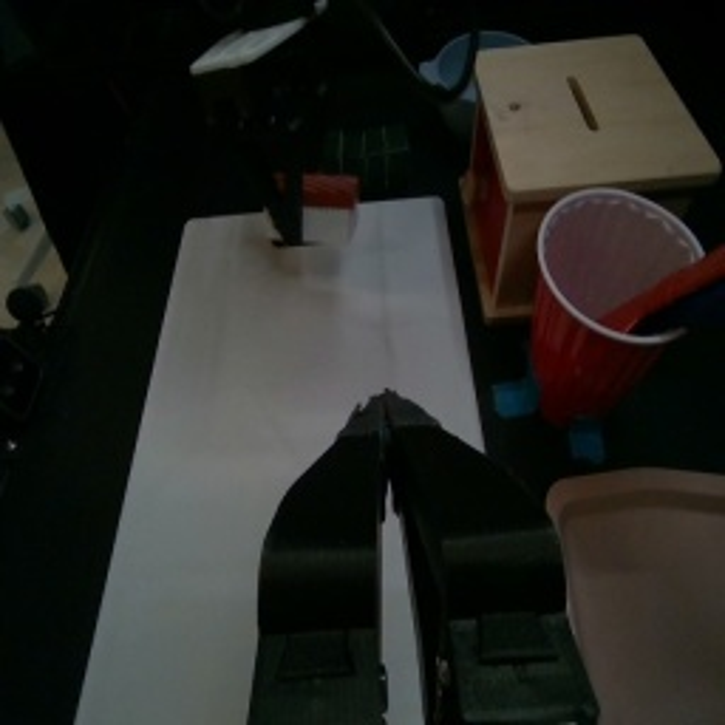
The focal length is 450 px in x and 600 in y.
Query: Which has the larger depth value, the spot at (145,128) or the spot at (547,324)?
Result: The spot at (145,128)
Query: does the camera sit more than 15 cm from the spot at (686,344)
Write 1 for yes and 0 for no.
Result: 1
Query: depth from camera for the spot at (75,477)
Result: 35.6 cm
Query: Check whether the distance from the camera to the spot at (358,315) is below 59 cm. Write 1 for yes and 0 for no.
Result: 1
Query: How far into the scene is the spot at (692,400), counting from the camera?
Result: 34.2 cm
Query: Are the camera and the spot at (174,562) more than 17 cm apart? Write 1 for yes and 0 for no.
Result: 1
